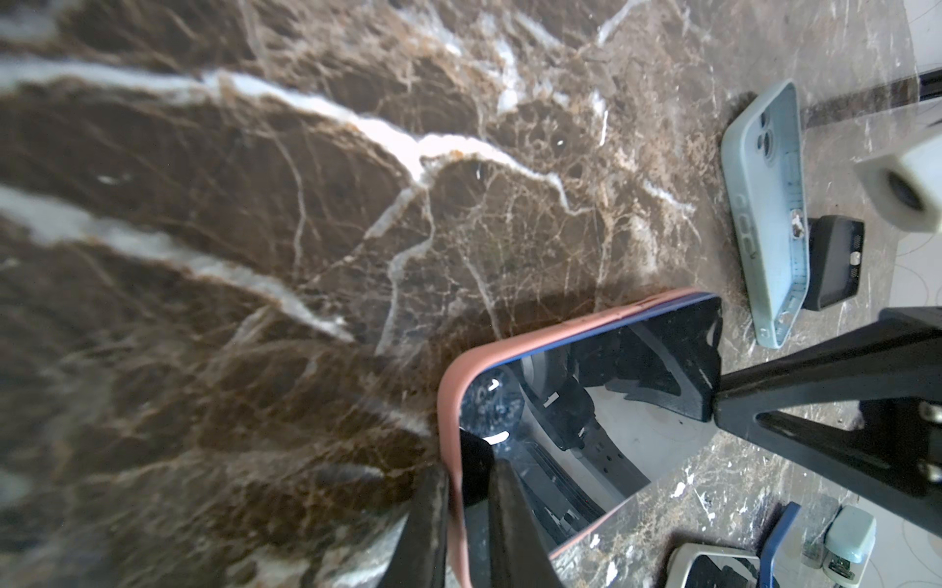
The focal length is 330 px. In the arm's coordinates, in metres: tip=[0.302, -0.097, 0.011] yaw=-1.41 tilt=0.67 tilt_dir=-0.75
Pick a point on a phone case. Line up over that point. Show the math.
Phone case: at (451, 387)
Going straight down, the gripper lands at: (464, 483)
Offset right in the picture ≈ -0.004 m
Offset up in the picture ≈ 0.027 m
Picture right, in the arm's axes = (cos(yaw), sin(yaw)) = (cos(-1.41), sin(-1.41)) = (0.160, -0.987)
Picture up, in the arm's axes = (-sin(yaw), cos(yaw)) = (0.987, 0.160)
Move = offset right * picture right + offset up * picture up = -0.004 * (0.160, -0.987) + 0.027 * (0.987, 0.160) = (0.026, 0.008) m
Goal = tip + move = (0.302, -0.097) + (0.026, 0.008) = (0.328, -0.089) m
Distance to move = sqrt(0.026^2 + 0.008^2) = 0.027 m
Already lined up (within 0.02 m)? 0.027 >= 0.02, so no
